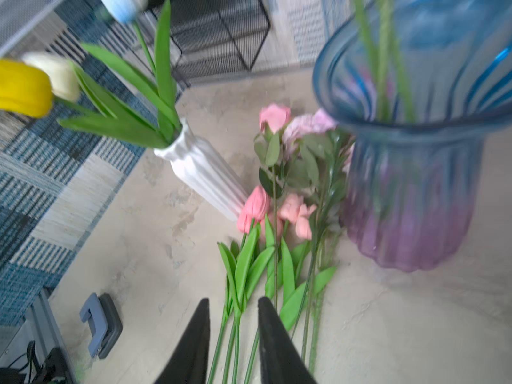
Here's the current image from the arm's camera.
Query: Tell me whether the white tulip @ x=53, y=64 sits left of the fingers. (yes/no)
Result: yes
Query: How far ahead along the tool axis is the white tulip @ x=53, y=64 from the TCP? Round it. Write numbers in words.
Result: fifteen centimetres
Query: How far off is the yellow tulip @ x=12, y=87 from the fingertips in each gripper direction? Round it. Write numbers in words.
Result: left fifteen centimetres, up eight centimetres, forward ten centimetres
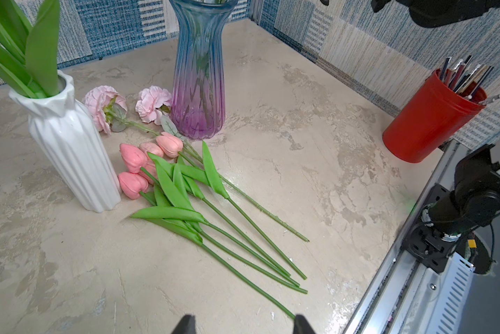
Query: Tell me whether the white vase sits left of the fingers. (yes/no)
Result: yes
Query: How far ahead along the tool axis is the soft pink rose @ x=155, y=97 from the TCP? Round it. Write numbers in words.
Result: forty-one centimetres
